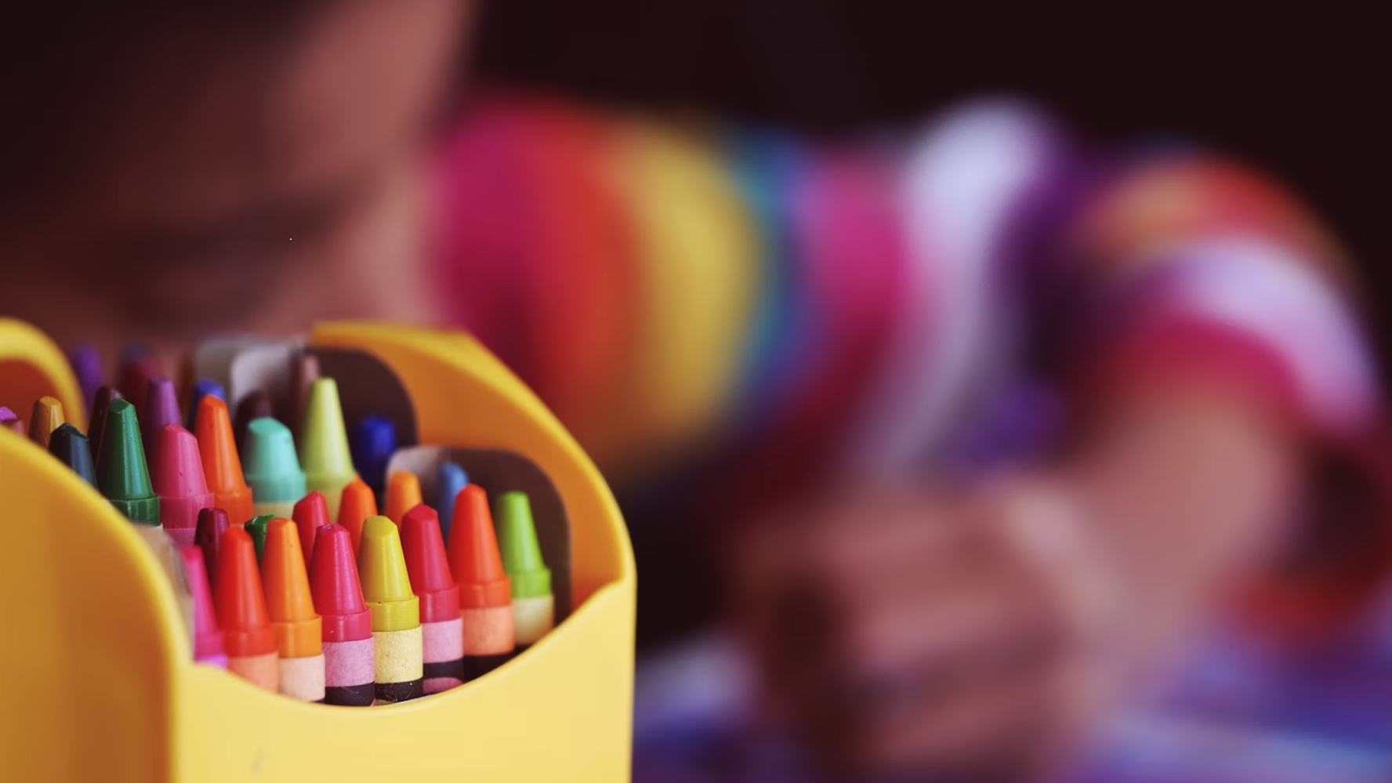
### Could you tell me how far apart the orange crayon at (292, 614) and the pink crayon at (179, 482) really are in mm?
33

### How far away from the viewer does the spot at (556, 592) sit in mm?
307

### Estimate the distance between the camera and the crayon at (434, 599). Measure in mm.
277

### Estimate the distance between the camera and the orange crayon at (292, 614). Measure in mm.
262

